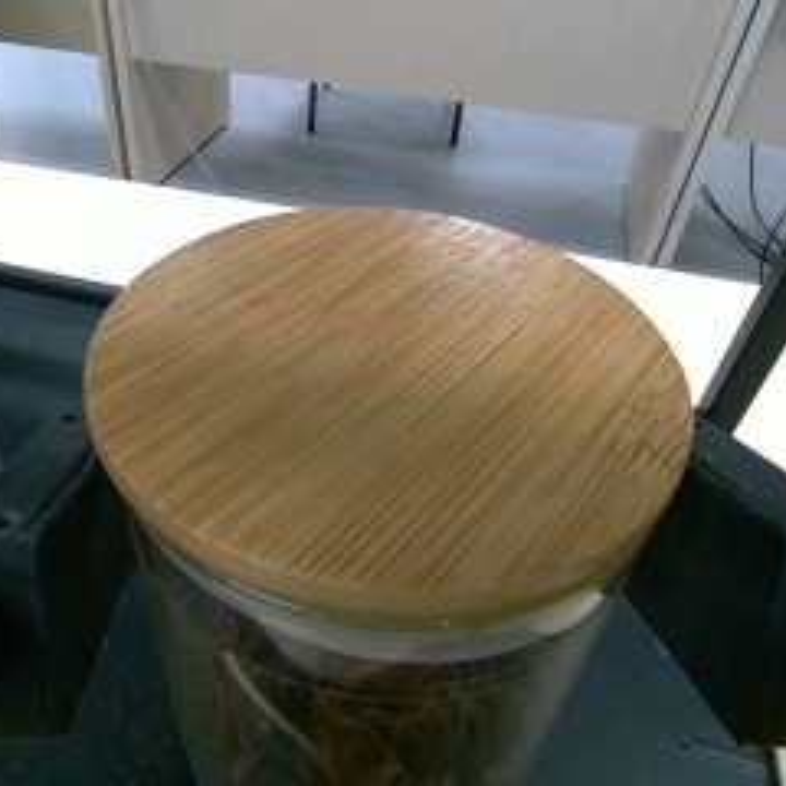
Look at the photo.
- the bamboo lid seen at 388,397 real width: 0.05 m
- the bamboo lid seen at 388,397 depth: 0.06 m
